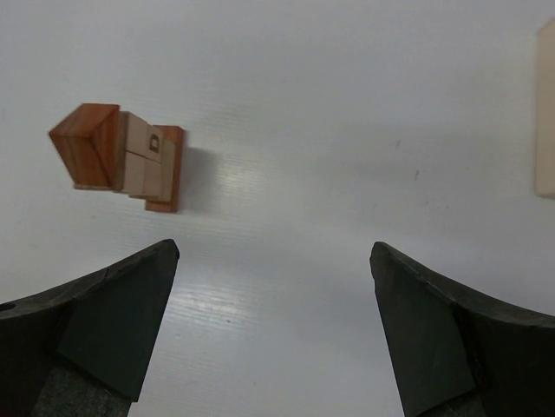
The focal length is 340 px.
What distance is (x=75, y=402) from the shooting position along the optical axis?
0.08 m

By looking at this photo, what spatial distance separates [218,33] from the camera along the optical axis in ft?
1.19

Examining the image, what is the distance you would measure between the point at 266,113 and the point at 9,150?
294 millimetres

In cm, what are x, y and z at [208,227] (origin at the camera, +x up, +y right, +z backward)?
(-2.1, -7.9, -35.7)

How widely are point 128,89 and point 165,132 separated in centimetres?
7.2

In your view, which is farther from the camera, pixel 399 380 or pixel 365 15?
pixel 365 15

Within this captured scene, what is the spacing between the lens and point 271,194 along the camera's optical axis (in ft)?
1.16

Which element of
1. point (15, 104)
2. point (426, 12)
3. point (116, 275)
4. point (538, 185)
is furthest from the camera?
point (15, 104)

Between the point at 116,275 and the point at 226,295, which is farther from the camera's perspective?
the point at 226,295

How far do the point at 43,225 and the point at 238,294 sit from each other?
231 mm

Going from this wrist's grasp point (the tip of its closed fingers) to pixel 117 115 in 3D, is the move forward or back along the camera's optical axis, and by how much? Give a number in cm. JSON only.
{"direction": "forward", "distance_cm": 9.4}

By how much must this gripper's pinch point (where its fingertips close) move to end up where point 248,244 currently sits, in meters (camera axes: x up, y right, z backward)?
(-0.021, -0.032, -0.203)

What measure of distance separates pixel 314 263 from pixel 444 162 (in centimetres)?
16.4

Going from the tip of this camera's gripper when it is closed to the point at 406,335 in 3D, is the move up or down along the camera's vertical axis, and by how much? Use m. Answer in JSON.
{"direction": "down", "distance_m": 0.022}

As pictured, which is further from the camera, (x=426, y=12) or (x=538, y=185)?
(x=426, y=12)

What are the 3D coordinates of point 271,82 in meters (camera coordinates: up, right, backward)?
(0.129, -0.013, -0.356)

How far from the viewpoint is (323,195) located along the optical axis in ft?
1.14

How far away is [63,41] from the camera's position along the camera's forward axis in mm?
379

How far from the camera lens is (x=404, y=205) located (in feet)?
1.11

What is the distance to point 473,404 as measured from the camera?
2.83 inches

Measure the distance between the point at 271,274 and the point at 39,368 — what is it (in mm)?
286

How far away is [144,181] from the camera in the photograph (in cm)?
28.8

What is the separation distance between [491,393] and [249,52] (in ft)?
1.19

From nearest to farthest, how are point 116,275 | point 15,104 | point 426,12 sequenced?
point 116,275 → point 426,12 → point 15,104

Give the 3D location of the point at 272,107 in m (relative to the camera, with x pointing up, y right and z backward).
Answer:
(0.103, -0.012, -0.355)

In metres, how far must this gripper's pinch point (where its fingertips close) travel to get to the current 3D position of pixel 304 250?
0.20

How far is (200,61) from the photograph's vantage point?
0.36m
